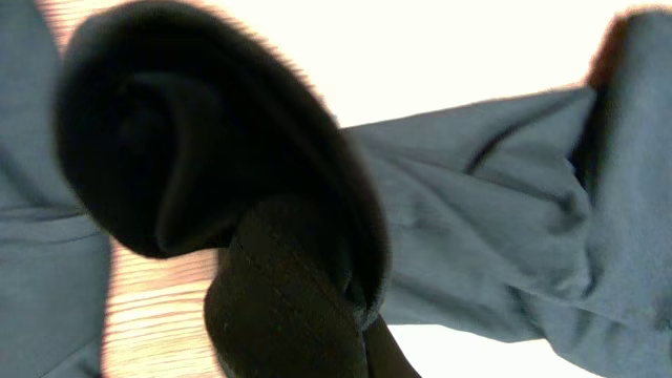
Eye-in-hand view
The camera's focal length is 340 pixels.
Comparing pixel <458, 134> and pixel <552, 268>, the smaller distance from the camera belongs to pixel <552, 268>.
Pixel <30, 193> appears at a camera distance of 219 millimeters.
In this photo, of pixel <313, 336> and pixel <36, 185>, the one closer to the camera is pixel <313, 336>.
